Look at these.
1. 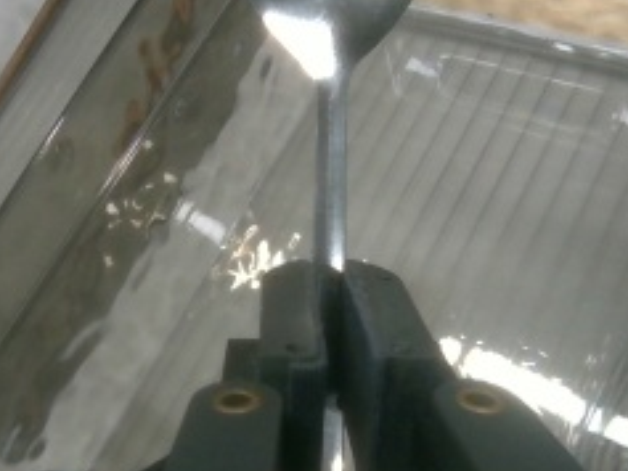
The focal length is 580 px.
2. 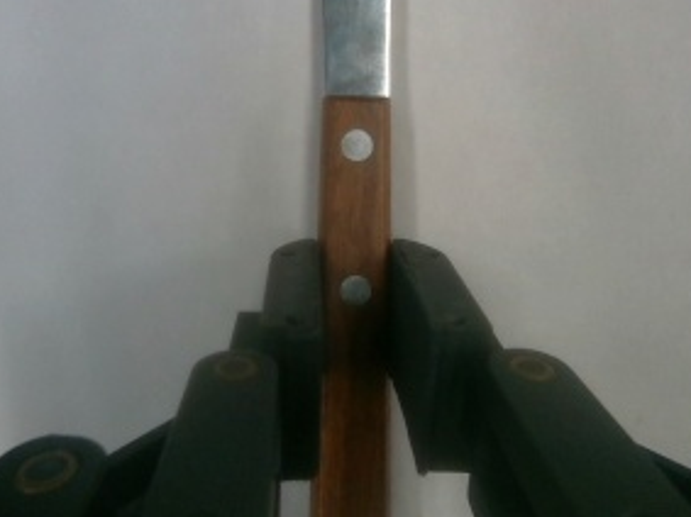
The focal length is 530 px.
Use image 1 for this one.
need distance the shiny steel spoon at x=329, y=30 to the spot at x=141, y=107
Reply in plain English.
Measured point to point, the shiny steel spoon at x=329, y=30 and the spot at x=141, y=107 are 14.3 cm apart.
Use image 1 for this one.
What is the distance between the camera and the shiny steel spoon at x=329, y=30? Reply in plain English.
From the lens, the shiny steel spoon at x=329, y=30 is about 8.9 cm away.
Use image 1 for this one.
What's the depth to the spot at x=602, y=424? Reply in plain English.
The spot at x=602, y=424 is at a depth of 18.5 cm.
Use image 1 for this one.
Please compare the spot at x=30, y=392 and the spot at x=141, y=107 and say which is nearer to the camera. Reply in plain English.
Out of the spot at x=30, y=392 and the spot at x=141, y=107, closest to the camera is the spot at x=30, y=392.
